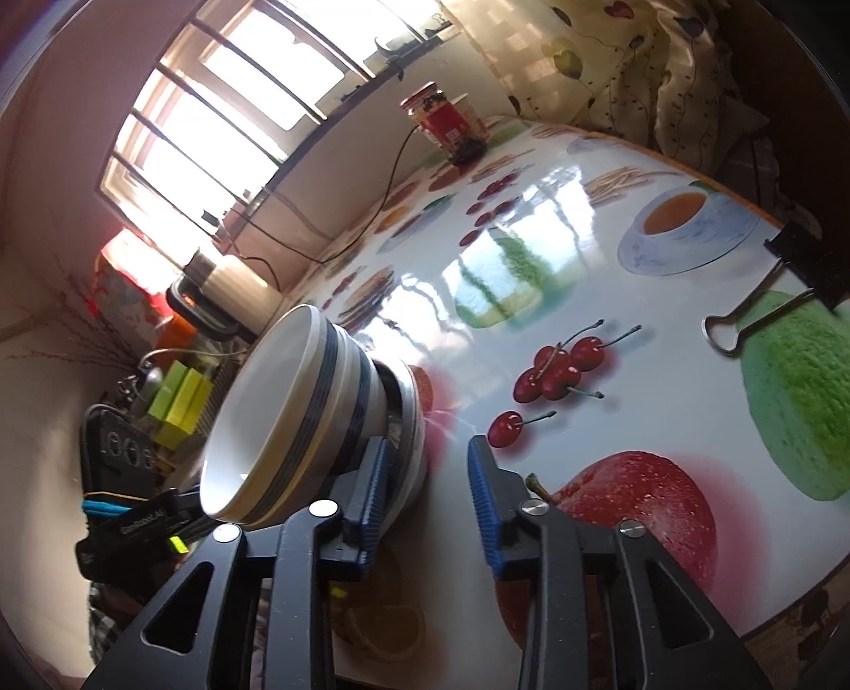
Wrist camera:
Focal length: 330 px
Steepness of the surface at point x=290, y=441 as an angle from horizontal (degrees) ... 83°
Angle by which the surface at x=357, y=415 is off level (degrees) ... 76°
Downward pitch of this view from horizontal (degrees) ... 33°
